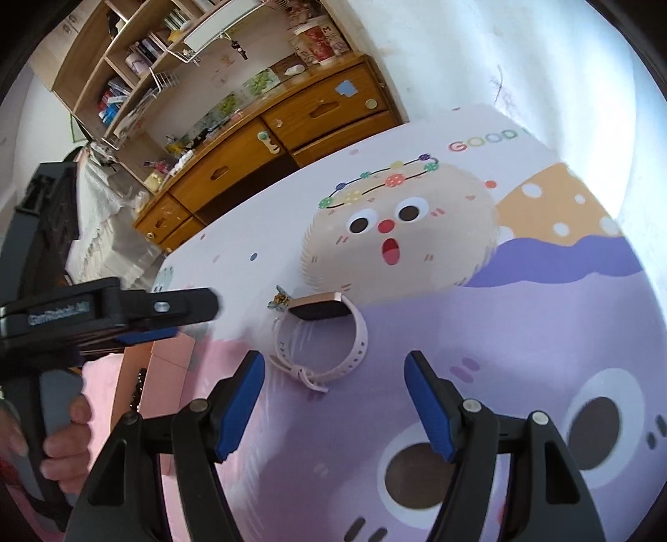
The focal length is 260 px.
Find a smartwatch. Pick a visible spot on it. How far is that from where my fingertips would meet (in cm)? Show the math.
Where the fingertips would meet: at (336, 357), depth ≈ 12.9 cm
Smartwatch: at (320, 305), depth ≈ 16.8 cm
Forward = object depth - fingertip depth = 16.8 - 12.9 = 3.9 cm
Right of the fingertips ≈ -1.0 cm
Down from the fingertips ≈ -2.4 cm
Distance = √(forward² + right² + down²) = √(3.9² + (-1.0)² + (-2.4)²) = 4.7 cm
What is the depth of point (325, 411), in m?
0.15
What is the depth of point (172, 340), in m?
0.23
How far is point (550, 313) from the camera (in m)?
0.11
